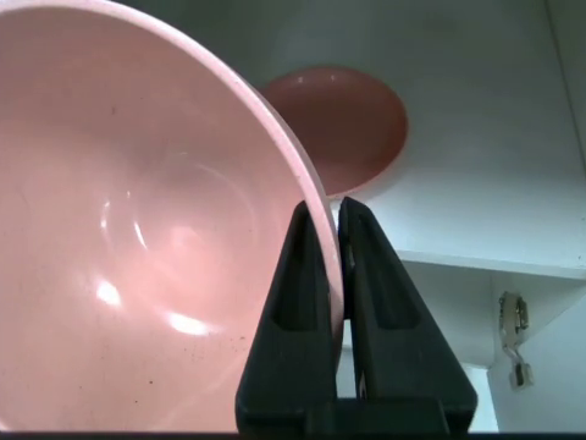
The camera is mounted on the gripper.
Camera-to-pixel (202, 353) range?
Estimated at 163mm.

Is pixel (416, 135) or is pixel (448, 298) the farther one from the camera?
Pixel (448, 298) is more distant.

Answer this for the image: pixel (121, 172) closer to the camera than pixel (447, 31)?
yes

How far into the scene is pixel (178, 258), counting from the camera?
It's roughly 169mm from the lens.

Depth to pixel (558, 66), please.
374mm, roughly.

